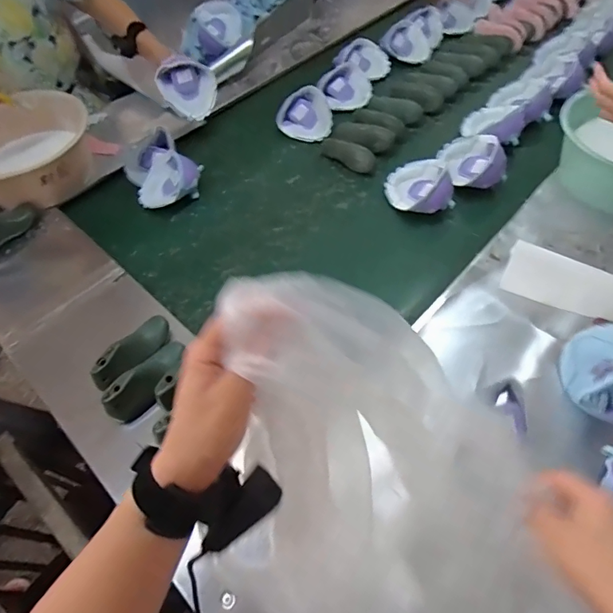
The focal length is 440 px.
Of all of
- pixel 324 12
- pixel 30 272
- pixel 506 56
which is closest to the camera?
pixel 30 272

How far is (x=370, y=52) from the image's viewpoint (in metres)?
1.249

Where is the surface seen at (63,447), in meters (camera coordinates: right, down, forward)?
(-0.556, 0.321, 1.001)

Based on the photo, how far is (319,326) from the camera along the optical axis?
348mm

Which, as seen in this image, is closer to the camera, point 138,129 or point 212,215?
point 212,215

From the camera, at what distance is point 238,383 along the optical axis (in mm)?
278

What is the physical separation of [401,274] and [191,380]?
62.5 cm

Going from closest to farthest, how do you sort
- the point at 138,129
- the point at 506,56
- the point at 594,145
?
the point at 594,145 < the point at 138,129 < the point at 506,56

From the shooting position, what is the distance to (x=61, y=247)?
1014mm

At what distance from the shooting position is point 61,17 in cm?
104.6

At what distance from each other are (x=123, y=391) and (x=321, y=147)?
0.716 metres

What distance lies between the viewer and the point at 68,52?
111.7cm

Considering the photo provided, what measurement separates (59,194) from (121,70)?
1.464 ft

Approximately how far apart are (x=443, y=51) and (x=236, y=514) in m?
1.321

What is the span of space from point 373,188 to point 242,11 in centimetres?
70.9

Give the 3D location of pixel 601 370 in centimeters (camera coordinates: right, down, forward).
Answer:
(40.1, 8.7, 60.5)

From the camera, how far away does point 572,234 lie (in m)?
0.849

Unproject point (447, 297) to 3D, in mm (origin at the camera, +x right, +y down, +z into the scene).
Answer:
(254, -16, 799)

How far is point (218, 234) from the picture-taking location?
0.923 metres

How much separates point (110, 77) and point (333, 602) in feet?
4.512

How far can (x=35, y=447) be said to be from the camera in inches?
37.32

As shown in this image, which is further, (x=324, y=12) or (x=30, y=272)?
(x=324, y=12)

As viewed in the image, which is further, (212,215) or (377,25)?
(377,25)
